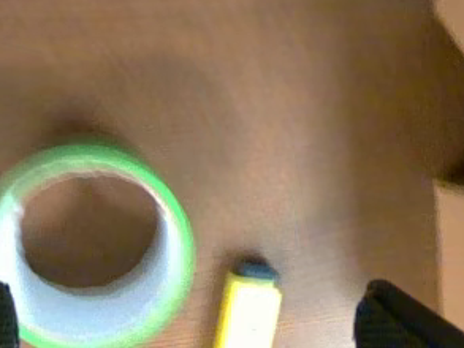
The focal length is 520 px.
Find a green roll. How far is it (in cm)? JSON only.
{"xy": [78, 323], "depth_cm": 23.7}
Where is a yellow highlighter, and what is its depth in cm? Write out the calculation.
Position in the image: (251, 306)
Opposite edges: (217, 333), (272, 343)
Size in pixels = √((272 - 217)² + (343 - 333)²) = 56 px
Physical size ≈ 3.0 cm
Depth = focal length · physical size / size in pixels = 520 · 3.0 / 56 = 27.9 cm
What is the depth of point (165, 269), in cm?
24.6
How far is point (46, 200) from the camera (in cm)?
26.4
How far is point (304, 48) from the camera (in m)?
0.280
